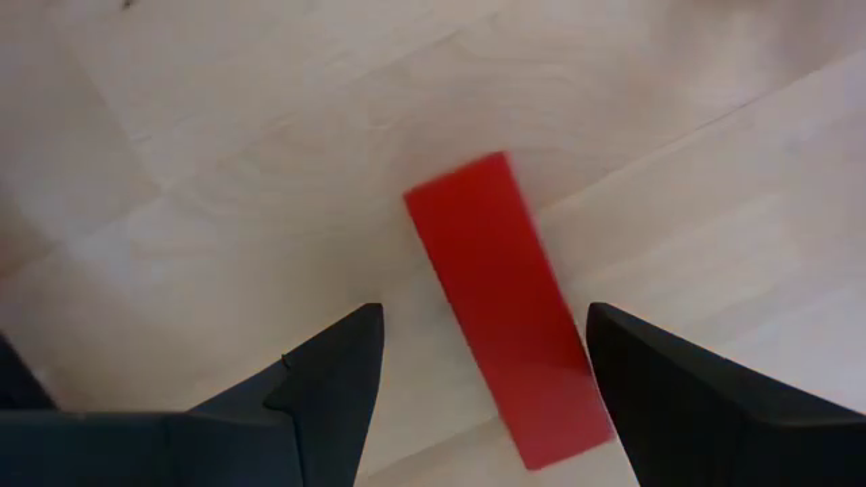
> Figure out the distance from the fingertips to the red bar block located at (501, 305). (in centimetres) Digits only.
0.8
